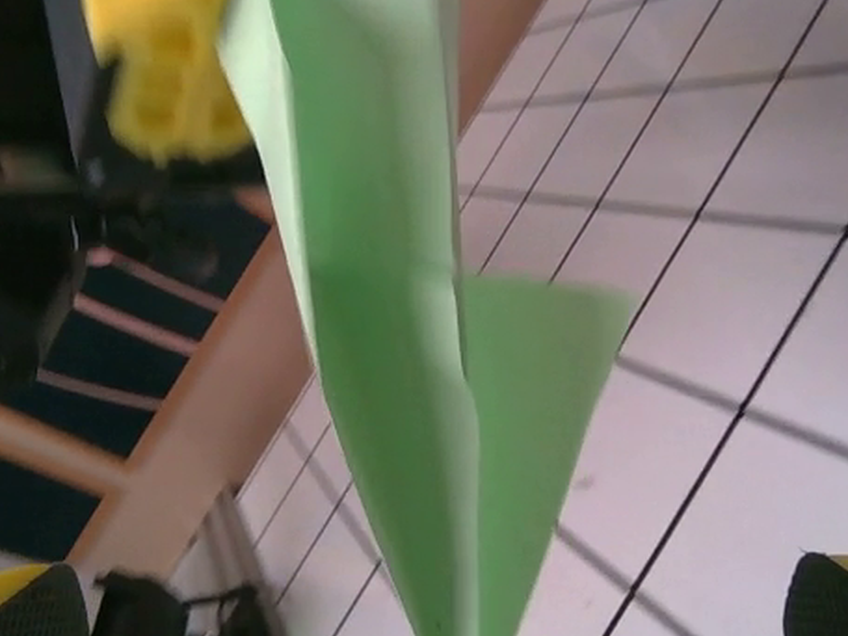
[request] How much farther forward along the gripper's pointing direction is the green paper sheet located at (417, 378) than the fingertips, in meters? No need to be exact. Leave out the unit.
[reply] 0.05
